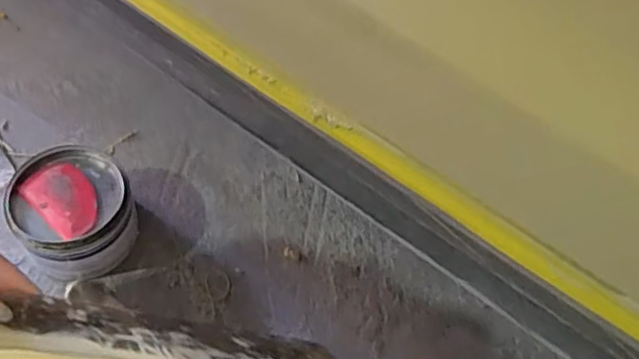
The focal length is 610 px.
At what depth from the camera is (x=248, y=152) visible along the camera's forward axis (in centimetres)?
91.8

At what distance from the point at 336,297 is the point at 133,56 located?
1.639 ft

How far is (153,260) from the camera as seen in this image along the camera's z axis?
0.81 metres

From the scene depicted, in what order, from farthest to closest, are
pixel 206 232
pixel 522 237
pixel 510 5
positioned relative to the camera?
1. pixel 206 232
2. pixel 522 237
3. pixel 510 5

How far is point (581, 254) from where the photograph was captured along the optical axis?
31.9cm

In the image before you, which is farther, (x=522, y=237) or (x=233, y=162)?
(x=233, y=162)

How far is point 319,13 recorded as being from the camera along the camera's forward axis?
0.957 ft

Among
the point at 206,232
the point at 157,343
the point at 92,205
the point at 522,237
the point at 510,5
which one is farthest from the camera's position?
the point at 206,232

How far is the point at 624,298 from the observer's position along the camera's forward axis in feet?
1.07

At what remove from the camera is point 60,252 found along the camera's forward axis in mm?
704

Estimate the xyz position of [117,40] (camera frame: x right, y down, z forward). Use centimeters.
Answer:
(-32.6, -22.4, 96.3)

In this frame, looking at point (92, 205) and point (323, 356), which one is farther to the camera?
point (92, 205)

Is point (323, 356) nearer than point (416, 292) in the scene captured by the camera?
Yes

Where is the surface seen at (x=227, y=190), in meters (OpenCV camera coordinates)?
(-0.135, 0.016, 0.882)

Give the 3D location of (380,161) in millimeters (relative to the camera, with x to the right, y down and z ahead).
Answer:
(35, -11, 362)

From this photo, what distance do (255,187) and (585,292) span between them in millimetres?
606

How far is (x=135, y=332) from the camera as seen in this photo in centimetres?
38.7

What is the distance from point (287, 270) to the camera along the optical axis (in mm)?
833

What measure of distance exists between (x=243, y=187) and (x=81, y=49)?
359mm

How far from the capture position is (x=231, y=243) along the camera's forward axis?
843 millimetres

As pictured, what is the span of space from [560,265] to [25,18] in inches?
37.17

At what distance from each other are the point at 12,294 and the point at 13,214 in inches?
15.80
